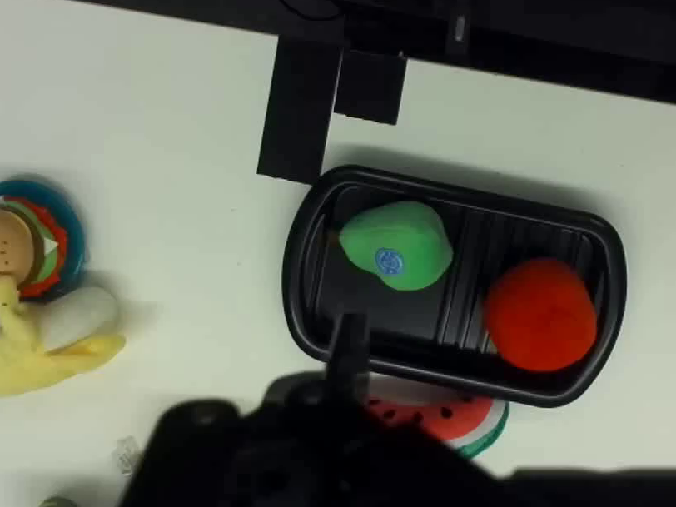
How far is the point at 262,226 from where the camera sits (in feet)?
1.65

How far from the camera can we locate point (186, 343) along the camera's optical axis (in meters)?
0.53

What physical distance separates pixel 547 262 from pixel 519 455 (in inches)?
6.88

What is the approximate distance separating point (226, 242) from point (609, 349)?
0.31 m

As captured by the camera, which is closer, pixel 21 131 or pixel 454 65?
pixel 454 65

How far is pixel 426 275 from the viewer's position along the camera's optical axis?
428 mm

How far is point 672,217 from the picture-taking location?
1.463 ft

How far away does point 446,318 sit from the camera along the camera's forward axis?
0.48m

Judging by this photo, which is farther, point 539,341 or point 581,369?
point 581,369

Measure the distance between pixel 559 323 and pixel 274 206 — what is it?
0.779 feet

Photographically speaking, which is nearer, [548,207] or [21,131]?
[548,207]

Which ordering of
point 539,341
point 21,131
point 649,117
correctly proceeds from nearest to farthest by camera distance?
point 539,341, point 649,117, point 21,131

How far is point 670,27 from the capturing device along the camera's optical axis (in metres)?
0.46

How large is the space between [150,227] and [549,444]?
0.37m

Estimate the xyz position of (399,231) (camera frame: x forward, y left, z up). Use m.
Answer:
(0.420, -0.043, 0.015)

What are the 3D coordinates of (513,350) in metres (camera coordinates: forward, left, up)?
(0.421, -0.124, -0.069)

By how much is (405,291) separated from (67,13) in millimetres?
339

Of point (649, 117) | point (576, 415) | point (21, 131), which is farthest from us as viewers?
point (21, 131)

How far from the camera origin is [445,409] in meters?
0.46

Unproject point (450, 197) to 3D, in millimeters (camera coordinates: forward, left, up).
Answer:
(448, -84, 42)

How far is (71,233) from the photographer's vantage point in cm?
51.4

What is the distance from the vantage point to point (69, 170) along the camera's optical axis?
521mm

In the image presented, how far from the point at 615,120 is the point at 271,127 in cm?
26.5
